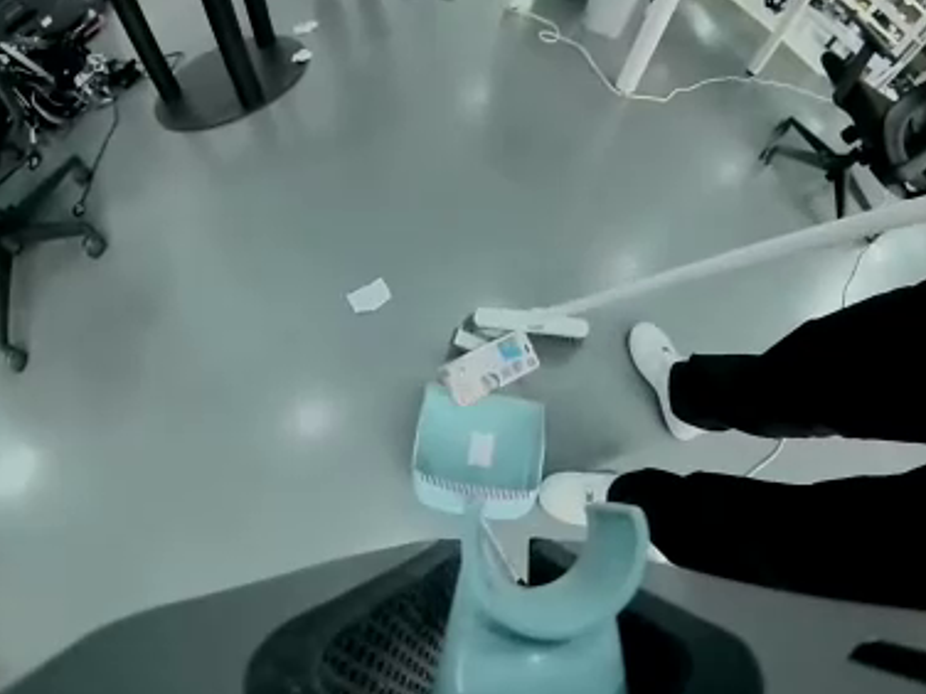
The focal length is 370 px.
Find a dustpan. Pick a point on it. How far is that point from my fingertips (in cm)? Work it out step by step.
Where the fingertips would meet: pixel (523, 536), depth ≈ 11.0 cm
Dustpan: pixel (483, 451), depth ≈ 73.7 cm
Forward = object depth − fingertip depth = 73.7 − 11.0 = 62.7 cm
Right of the fingertips ≈ -3.7 cm
Down from the fingertips ≈ 12.0 cm
Straight-line distance = √(forward² + right² + down²) = √(62.7² + (-3.7)² + 12.0²) = 63.9 cm
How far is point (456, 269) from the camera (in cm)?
84.7
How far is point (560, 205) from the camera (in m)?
0.95
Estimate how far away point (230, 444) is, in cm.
65.9
